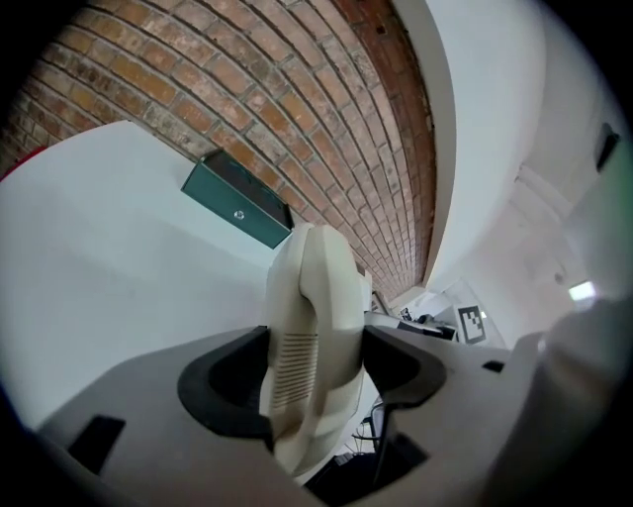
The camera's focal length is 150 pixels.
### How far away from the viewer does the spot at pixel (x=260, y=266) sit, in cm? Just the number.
30.4

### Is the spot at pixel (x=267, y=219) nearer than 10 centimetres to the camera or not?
no

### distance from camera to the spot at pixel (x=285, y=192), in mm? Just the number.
455

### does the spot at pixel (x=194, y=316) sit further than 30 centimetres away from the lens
no

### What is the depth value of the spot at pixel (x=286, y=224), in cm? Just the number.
36.1

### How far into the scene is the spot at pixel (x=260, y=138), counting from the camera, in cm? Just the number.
31.5

